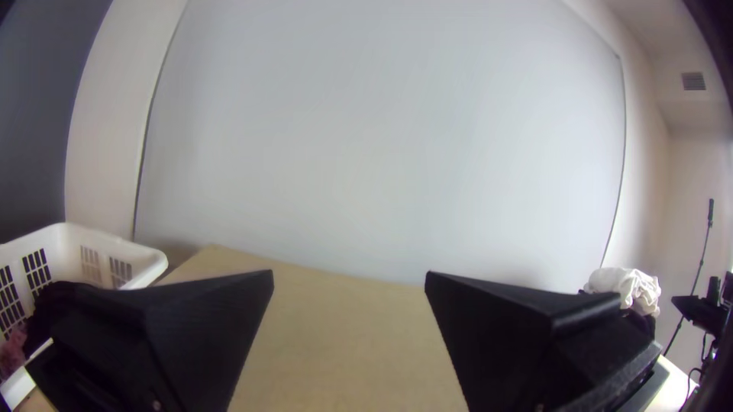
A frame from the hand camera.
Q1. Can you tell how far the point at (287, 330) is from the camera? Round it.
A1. By my estimate, the point at (287, 330) is 33 cm from the camera.

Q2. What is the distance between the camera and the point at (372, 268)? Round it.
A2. The point at (372, 268) has a depth from the camera of 70 cm.

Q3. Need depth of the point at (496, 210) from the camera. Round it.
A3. The camera is separated from the point at (496, 210) by 69 cm.

